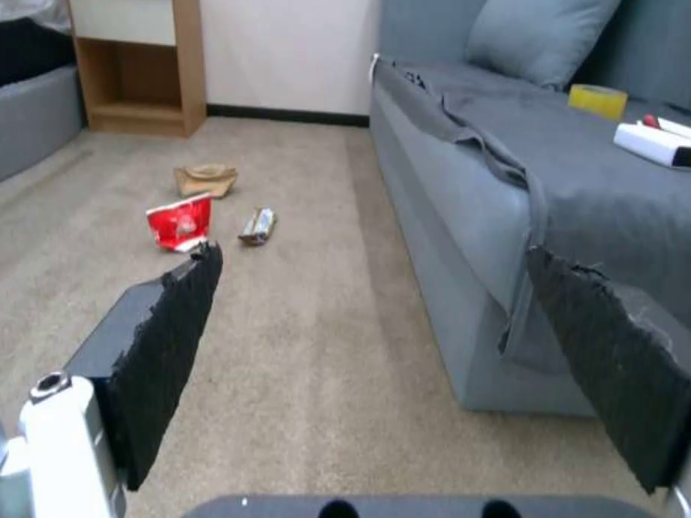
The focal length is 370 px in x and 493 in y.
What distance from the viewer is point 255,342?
688 mm

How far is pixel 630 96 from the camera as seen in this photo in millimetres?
1030

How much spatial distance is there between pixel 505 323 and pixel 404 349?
8.79 inches

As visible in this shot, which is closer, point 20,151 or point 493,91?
point 493,91

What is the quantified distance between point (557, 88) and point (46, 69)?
1.707 meters

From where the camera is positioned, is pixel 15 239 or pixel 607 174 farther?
pixel 15 239

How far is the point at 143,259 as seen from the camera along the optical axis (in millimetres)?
855

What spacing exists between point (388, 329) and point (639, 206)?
0.437 metres

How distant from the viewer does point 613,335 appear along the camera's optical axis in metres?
0.087

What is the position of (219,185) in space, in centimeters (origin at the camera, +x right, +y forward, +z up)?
(-39.4, 113.8, 17.2)

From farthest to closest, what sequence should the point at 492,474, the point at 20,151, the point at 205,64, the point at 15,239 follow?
the point at 205,64 → the point at 20,151 → the point at 15,239 → the point at 492,474

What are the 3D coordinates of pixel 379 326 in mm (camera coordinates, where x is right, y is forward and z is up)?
(70, 755, -105)

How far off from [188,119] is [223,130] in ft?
0.556

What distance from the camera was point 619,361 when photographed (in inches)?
3.36

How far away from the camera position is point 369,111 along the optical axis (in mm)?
1870

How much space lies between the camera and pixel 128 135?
1497 mm

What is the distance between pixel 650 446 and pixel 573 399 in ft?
2.027

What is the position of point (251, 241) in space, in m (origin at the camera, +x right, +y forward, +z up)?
(-0.244, 0.949, 0.034)

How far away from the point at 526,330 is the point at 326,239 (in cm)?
61.4

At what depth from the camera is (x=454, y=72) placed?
3.804 feet

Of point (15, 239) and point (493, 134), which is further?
point (15, 239)

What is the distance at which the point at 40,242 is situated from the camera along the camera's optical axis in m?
0.867

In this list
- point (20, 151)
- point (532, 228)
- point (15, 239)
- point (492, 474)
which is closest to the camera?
point (532, 228)
